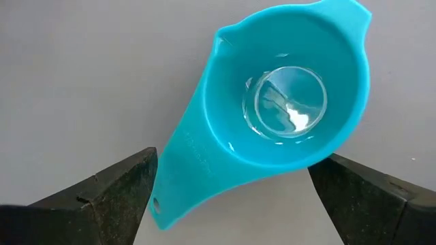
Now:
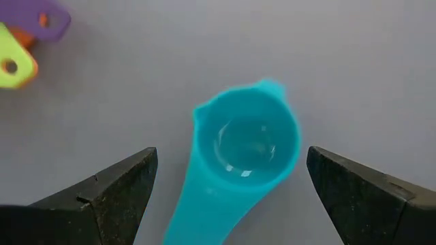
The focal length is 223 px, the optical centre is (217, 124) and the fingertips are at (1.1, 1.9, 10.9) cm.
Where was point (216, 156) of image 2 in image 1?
[242, 114]
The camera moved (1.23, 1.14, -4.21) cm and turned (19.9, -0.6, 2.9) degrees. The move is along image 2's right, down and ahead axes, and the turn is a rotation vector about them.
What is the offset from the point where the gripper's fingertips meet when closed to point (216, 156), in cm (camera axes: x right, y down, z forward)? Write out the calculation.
Same point in image 1: (242, 114)
Lens distortion: small
With the camera's turn undone = (242, 114) rotated by (-19.9, 0.6, -2.9) degrees = (247, 192)
Shift in y = 192 - 156 = 36 px
Pixels from centre = 192 - 124 = 68 px
Depth = (focal length * move down - pixels from centre * move ahead) / shift = (223 * 1.14 - 68 * (-4.21)) / 36 = (254.22 - (-286.28)) / 36 = 540.5 / 36 = 15.0 cm
Right of the camera = (x - centre x) * depth / focal length = (216 - 217) * 15.0 / 223 = -0.1 cm
Down from the camera = (y - centre y) * depth / focal length = (156 - 124) * 15.0 / 223 = 2.2 cm
From the fingertips = (right, down, depth) - fingertips = (-0.1, 2.2, 15.0) - (1.1, 1.9, 10.9) = (-1.2, 0.3, 4.1) cm
Between the fingers? no
